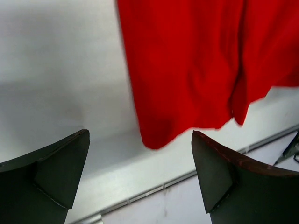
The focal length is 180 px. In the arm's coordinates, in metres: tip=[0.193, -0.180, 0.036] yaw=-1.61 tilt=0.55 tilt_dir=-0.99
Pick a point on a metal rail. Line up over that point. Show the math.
Metal rail: at (154, 189)
Going straight down, the gripper lands at: (128, 119)
Error right in the picture: about 0.033 m
Error up in the picture: about -0.134 m
Picture right, in the arm's axes = (cos(yaw), sin(yaw)) = (cos(-1.61), sin(-1.61)) = (-0.039, -0.999)
Picture up, in the arm's axes = (-sin(yaw), cos(yaw)) = (0.999, -0.039)
Move = error right * picture right + error up * picture up = 0.033 * (-0.039, -0.999) + (-0.134) * (0.999, -0.039) = (-0.135, -0.028) m
New position = tip + move = (0.193, -0.180) + (-0.135, -0.028) = (0.058, -0.208) m
Distance to move = sqrt((-0.135)^2 + (-0.028)^2) = 0.138 m
Lined up before moving (within 0.02 m)? 0.138 >= 0.02, so no
